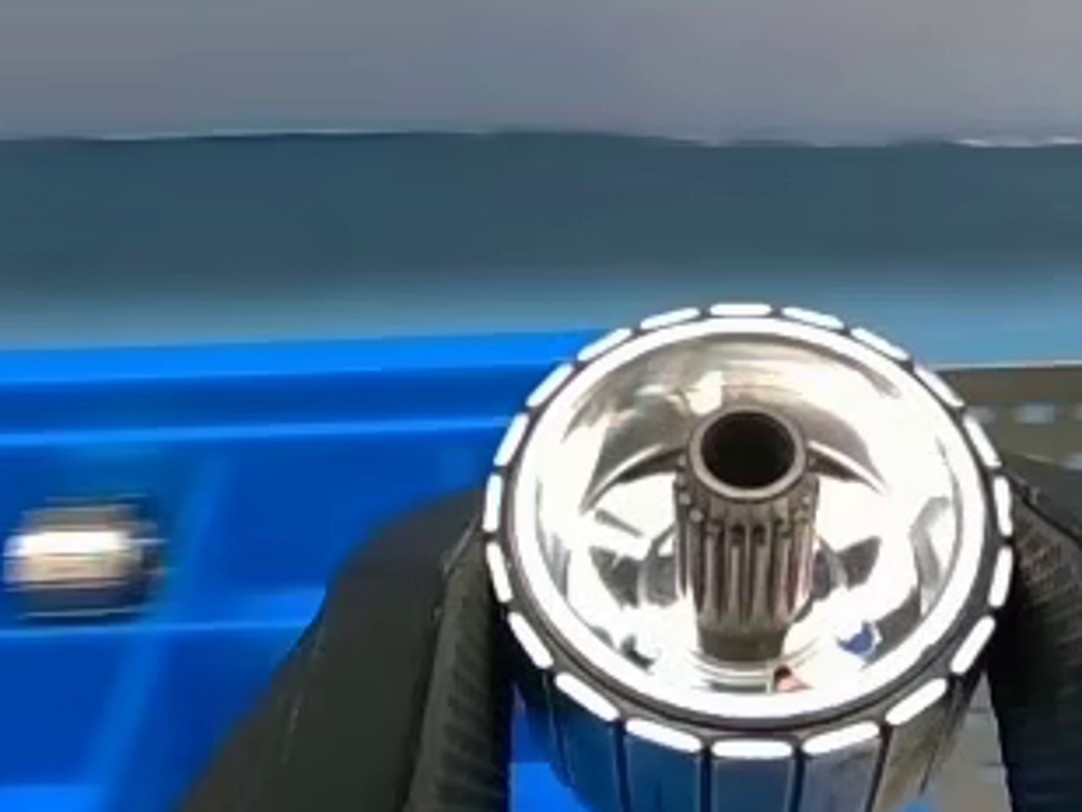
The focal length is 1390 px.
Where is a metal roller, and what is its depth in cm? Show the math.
Pixel: (751, 572)
Opposite edges: (495, 582), (1010, 582)
Span in pixels = 1010 - 495 = 515 px
Physical span ≈ 3.1 cm
Distance from the camera = focal length * physical span / span in pixels = 1390 * 3.1 / 515 = 8.4 cm
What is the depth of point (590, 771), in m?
0.084
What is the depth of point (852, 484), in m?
0.088
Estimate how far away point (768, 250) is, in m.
0.452
